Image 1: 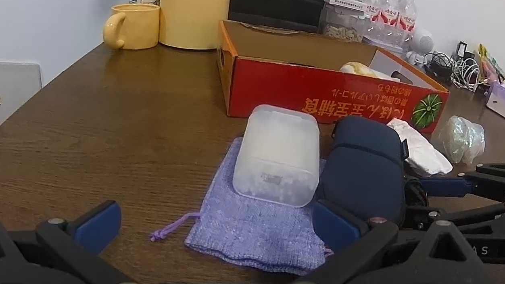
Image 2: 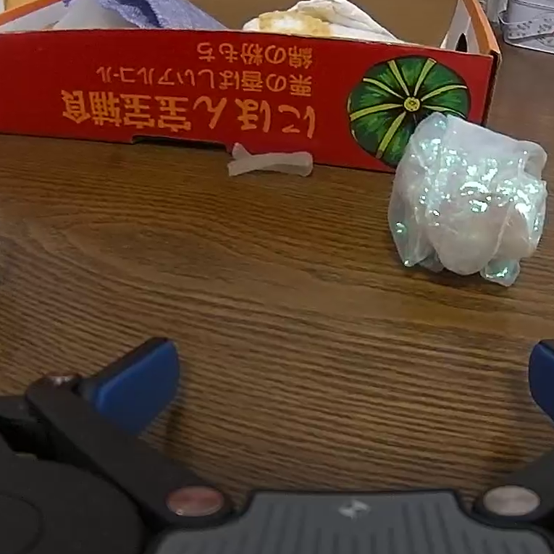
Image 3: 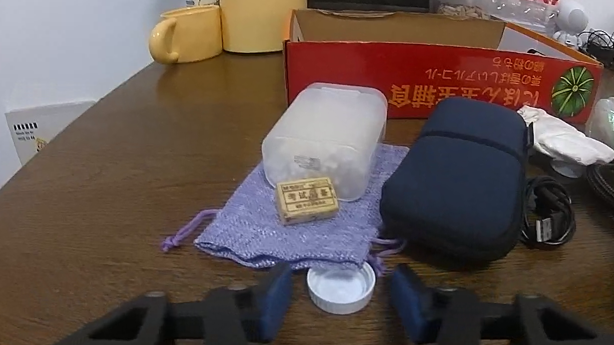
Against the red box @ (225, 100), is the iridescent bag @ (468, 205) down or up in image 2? down
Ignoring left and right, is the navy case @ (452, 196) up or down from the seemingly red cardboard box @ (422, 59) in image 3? down
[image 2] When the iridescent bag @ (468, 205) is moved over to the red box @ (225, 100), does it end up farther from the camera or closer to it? farther
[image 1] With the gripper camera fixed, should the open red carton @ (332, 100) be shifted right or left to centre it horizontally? left
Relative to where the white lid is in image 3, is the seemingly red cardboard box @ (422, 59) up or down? up
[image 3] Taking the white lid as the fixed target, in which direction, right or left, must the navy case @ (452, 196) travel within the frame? left
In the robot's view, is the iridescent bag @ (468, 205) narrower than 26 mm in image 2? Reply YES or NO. NO
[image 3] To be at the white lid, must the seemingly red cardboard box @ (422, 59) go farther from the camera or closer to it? closer
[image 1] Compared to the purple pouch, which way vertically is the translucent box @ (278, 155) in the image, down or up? up
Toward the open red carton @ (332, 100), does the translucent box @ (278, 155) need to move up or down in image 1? up
